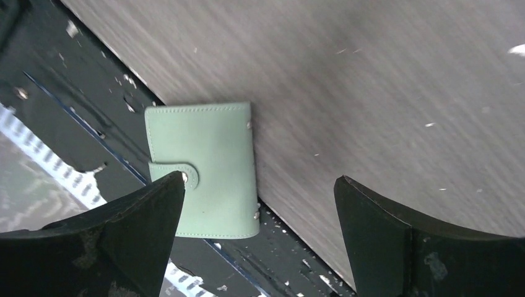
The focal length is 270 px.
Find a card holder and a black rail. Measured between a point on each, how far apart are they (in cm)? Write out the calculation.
Card holder: pixel (204, 154), depth ~ 19.6 cm
Black rail: pixel (93, 105), depth ~ 21.7 cm
Gap in the image plane ~ 10.4 cm
Depth gap = 21.7 - 19.6 = 2.1 cm
Total distance = sqrt(gap in the image plane**2 + depth gap**2) = sqrt(10.4**2 + 2.1**2) = 10.6 cm
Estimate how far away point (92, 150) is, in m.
0.230
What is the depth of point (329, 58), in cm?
17.7
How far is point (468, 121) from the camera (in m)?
0.174
